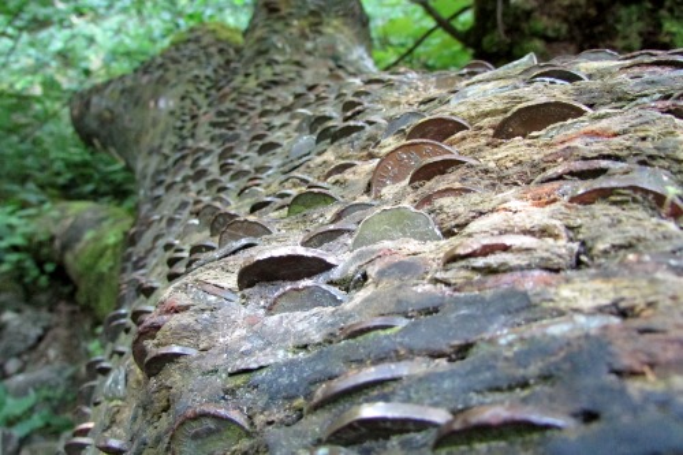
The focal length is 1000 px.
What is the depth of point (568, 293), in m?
0.185
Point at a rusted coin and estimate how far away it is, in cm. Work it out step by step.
Location: (496, 424)
Endpoints: (437, 433), (568, 418)
Apparent size = sqrt((568 - 437)**2 + (433 - 418)**2) = 132 px
True size ~ 2.3 cm
Distance from the camera = focal length * true size / apparent size = 1000 * 2.3 / 132 = 17.4 cm
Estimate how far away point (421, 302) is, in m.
0.194
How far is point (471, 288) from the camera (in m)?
0.192
